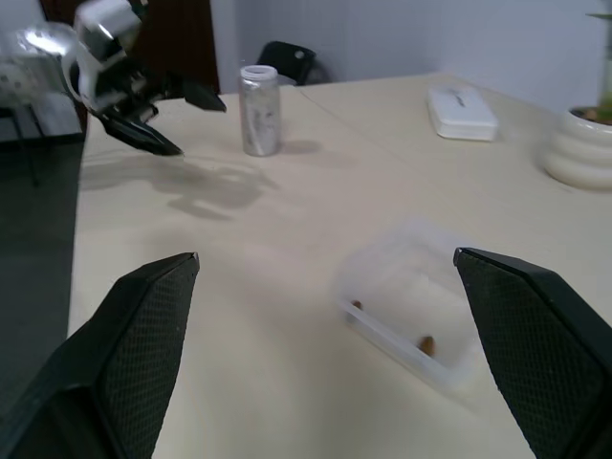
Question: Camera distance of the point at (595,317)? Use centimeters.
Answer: ~6.3 centimeters

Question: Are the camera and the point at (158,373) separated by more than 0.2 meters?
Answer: No

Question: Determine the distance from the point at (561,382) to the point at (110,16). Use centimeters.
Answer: ~34.2 centimeters

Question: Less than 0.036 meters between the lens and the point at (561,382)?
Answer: No

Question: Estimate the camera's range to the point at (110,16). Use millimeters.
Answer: ~282 millimeters

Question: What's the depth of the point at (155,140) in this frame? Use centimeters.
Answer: ~35.3 centimeters

